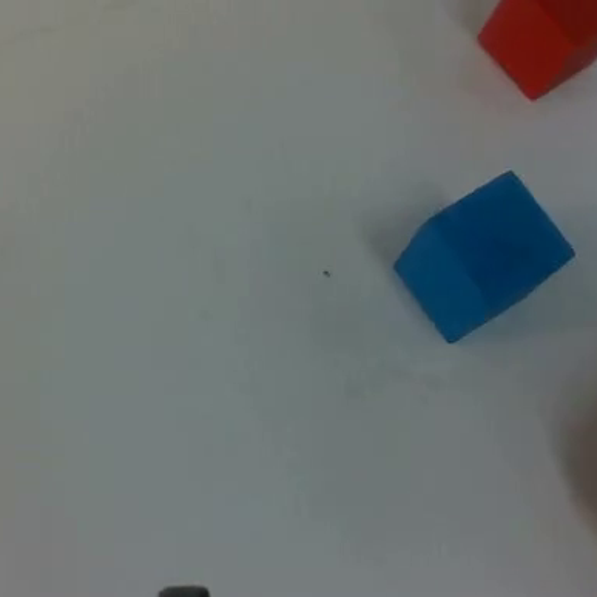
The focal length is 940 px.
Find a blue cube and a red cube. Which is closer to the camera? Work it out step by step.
Blue cube: at (483, 255), depth ≈ 41.8 cm
Red cube: at (553, 37), depth ≈ 48.1 cm
Compare the depths: 41.8 < 48.1
Closer to the camera: blue cube
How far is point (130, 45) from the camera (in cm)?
49.5
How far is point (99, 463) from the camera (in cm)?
41.8
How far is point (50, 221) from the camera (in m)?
0.455
